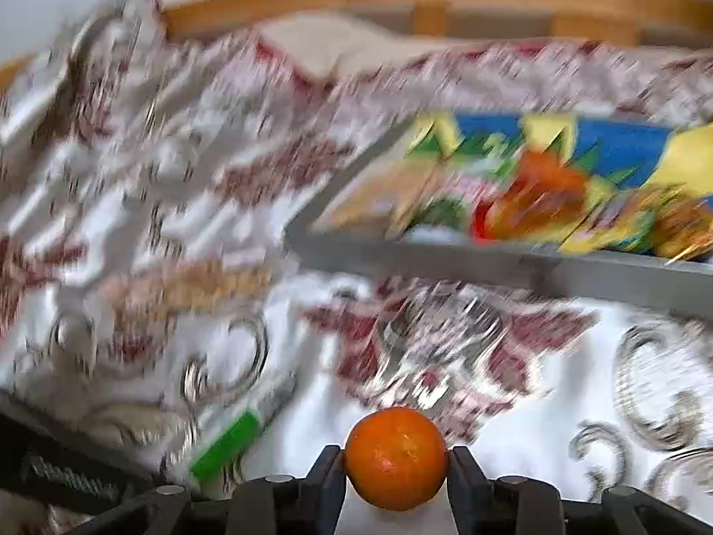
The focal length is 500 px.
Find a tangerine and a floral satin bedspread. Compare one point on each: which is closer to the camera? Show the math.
Tangerine: at (396, 452), depth ≈ 13.8 cm
Floral satin bedspread: at (102, 260), depth ≈ 35.7 cm
Compare the depths: 13.8 < 35.7
Answer: tangerine
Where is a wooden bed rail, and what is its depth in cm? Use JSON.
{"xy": [611, 11], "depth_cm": 52.0}
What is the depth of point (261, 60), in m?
0.536
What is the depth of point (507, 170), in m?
0.379
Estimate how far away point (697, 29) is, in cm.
49.4
